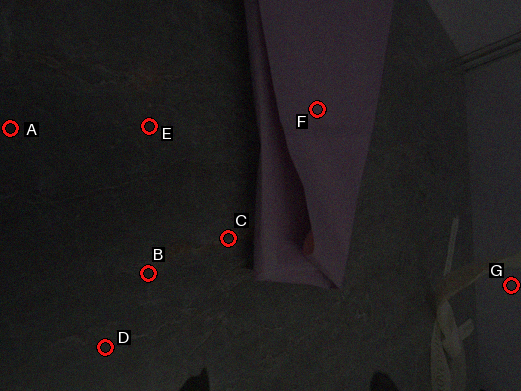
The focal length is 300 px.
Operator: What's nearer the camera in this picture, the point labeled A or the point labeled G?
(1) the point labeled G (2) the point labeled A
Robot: (2) the point labeled A
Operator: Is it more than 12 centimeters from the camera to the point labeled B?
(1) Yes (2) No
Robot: (1) Yes
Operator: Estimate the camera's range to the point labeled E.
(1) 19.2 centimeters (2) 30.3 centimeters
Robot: (1) 19.2 centimeters
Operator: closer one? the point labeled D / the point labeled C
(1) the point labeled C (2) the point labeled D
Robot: (2) the point labeled D
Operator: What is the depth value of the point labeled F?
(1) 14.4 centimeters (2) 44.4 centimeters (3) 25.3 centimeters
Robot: (3) 25.3 centimeters
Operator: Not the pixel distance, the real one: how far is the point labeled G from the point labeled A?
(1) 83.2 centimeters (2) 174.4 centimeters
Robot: (1) 83.2 centimeters
